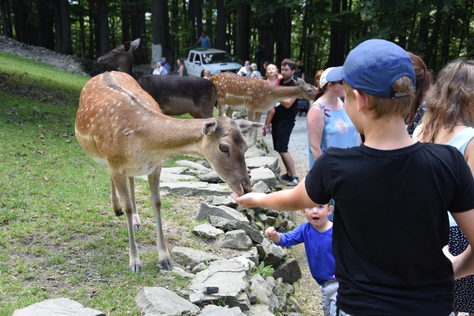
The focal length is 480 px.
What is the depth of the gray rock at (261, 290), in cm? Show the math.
Opposite edges: (253, 275), (269, 306)
Physical size ~ 31.6 cm
Apparent size = sqrt((269 - 253)**2 + (306 - 275)**2) = 35 px
Distance from the camera = focal length * physical size / apparent size = 480 * 31.6 / 35 = 433.4 cm
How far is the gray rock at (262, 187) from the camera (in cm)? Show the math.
Opposite edges: (252, 191), (270, 190)
Physical size ~ 27.3 cm
Apparent size = sqrt((270 - 252)**2 + (191 - 190)**2) = 18 px
Distance from the camera = focal length * physical size / apparent size = 480 * 27.3 / 18 = 728.0 cm
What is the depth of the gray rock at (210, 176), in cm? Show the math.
Opposite edges: (198, 177), (219, 177)
Physical size ~ 33.3 cm
Apparent size = 219 - 198 = 21 px
Distance from the camera = focal length * physical size / apparent size = 480 * 33.3 / 21 = 761.1 cm
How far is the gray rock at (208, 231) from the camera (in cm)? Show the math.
Opposite edges: (193, 227), (220, 235)
Physical size ~ 31.1 cm
Apparent size = sqrt((220 - 193)**2 + (235 - 227)**2) = 28 px
Distance from the camera = focal length * physical size / apparent size = 480 * 31.1 / 28 = 533.1 cm
